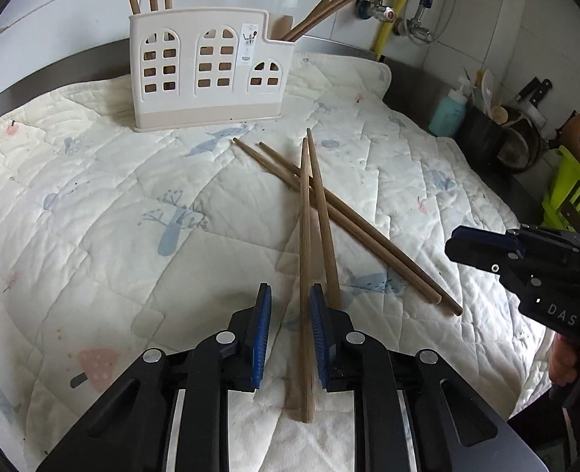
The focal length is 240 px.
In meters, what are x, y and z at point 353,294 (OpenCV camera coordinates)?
(0.040, 0.036, 0.146)

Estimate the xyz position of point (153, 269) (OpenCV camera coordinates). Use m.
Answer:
(-0.082, 0.021, 0.129)

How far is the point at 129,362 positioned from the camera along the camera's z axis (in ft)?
0.302

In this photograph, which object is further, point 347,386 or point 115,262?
point 115,262

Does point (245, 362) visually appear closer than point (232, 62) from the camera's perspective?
Yes

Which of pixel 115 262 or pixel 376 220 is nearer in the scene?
pixel 115 262

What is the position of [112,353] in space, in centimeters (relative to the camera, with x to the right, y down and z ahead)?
(-9.4, 6.2, 9.1)

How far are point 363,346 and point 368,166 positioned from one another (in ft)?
0.725

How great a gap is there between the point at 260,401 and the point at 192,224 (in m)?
0.119

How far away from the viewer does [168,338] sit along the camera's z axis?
10.7cm

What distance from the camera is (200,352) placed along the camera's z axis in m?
0.072

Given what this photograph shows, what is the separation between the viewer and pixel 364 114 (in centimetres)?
37.3

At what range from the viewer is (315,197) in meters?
0.188

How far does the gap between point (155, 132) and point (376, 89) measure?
1.459ft

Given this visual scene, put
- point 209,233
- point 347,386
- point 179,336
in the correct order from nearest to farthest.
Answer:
1. point 347,386
2. point 179,336
3. point 209,233

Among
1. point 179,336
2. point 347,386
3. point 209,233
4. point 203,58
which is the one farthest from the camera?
point 203,58

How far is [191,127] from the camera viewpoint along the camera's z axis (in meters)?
0.244

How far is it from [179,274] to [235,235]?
0.046m

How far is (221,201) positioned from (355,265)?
0.108 m

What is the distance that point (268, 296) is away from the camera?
0.376 feet

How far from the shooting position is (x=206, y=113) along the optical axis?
0.244 metres

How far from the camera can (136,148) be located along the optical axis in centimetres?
20.3

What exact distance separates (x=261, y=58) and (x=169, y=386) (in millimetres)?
293
